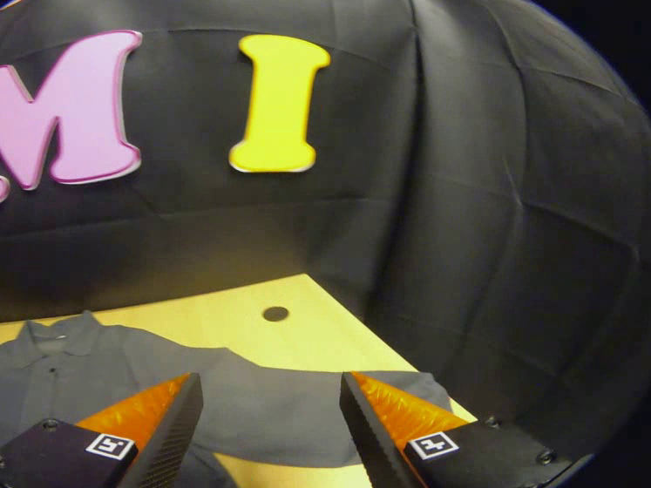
Prompt: How far do you reckon the point at (101, 361) is from the point at (109, 132) in mm? Return JSON.
Response: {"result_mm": 421}

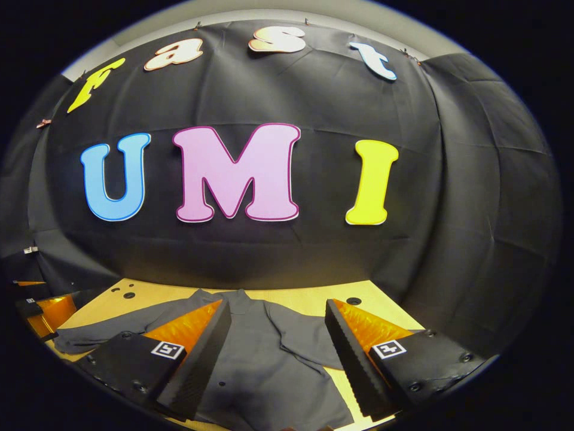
Prompt: How far do you reckon the point at (194, 172) is from the point at (218, 170) in mm? Return JSON.
Response: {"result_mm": 72}

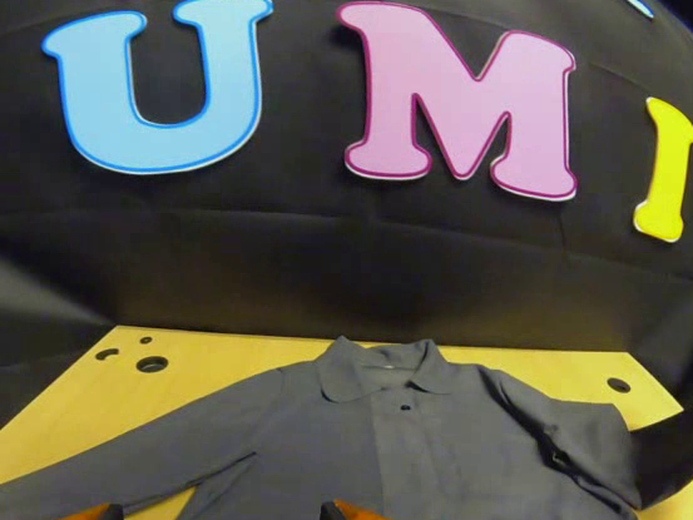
Prompt: How far do you reckon the point at (337, 449) is from the point at (18, 268) in mm? Return JSON.
Response: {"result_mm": 643}

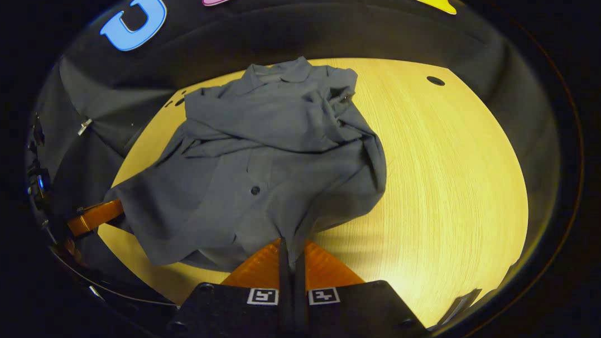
Prompt: How far do you reckon the point at (420, 254) is from the point at (195, 120) in mm? Return JSON.
Response: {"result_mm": 471}

